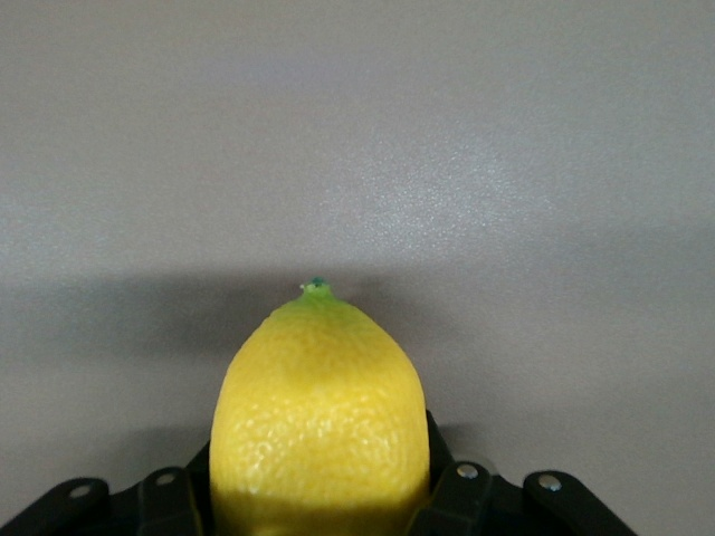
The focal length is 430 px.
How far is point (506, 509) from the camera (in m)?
0.10
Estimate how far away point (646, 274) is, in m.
0.15
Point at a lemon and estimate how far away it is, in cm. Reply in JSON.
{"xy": [318, 452], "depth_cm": 9.7}
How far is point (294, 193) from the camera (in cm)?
14.7
